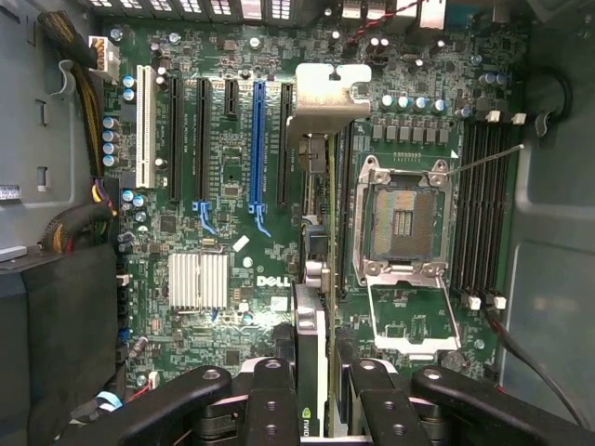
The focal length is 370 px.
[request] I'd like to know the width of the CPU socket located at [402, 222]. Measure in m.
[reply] Around 0.08 metres, I'd say.
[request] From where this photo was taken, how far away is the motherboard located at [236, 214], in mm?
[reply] I'd say 283 millimetres.
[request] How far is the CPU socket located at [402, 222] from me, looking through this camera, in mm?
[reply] About 290 millimetres from the camera.
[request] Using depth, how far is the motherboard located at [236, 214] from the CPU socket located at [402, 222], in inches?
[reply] My estimate is 5 inches.
